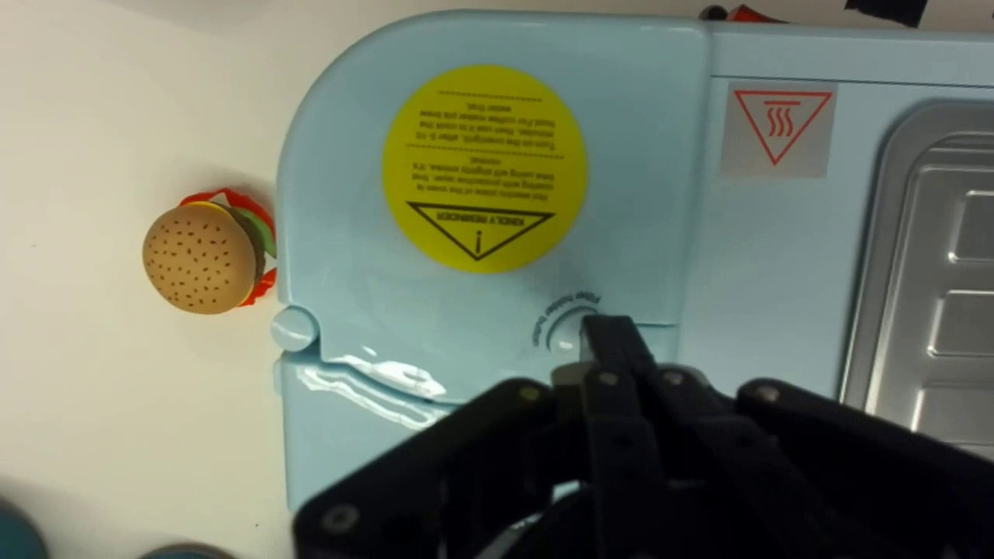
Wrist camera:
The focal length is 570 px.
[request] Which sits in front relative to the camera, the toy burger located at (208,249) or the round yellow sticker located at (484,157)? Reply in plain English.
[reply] The nearer to the camera, of the toy burger located at (208,249) and the round yellow sticker located at (484,157), is the round yellow sticker.
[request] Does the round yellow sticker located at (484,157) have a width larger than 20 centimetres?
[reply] no
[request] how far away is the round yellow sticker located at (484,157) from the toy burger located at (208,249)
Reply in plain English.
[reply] Straight-line distance, the toy burger located at (208,249) to the round yellow sticker located at (484,157): 234 millimetres.
